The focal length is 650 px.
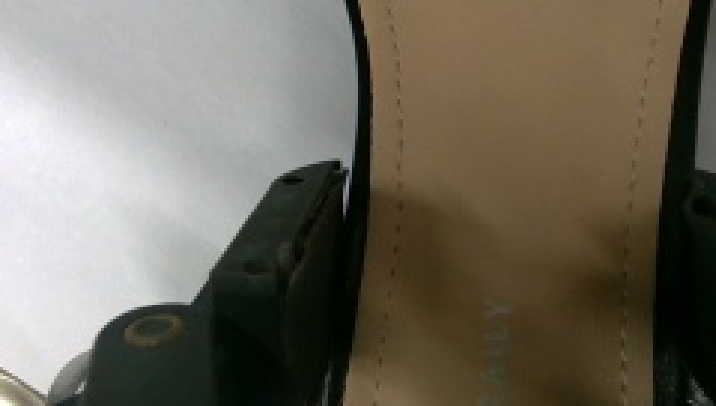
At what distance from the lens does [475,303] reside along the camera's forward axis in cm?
8.2

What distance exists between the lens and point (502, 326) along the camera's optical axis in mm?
81

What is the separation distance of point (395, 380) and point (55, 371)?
4.28 inches

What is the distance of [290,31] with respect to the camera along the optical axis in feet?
0.417

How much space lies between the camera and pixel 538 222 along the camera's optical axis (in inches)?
3.15

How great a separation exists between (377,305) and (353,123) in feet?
0.173

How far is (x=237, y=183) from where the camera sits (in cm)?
13.8

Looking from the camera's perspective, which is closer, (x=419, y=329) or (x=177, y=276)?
(x=419, y=329)

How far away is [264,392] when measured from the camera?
76mm

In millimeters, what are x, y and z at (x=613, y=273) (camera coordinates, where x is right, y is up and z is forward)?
(32, -9, 79)

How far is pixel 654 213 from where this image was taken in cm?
7.8

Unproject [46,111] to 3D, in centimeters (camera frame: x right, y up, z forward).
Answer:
(-6.5, 1.9, 14.4)

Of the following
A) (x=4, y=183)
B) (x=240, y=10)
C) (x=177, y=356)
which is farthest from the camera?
(x=4, y=183)

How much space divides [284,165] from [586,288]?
0.073 meters

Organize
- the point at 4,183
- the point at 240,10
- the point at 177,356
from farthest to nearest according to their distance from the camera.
the point at 4,183 → the point at 240,10 → the point at 177,356

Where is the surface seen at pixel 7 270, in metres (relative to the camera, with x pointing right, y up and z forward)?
(-0.078, -0.015, 0.157)

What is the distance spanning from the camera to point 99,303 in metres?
0.154

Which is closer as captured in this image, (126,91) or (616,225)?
(616,225)

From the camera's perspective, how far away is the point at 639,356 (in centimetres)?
7.8

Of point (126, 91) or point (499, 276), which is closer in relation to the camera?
point (499, 276)

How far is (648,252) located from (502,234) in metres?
0.019

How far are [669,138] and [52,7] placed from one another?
0.399 ft
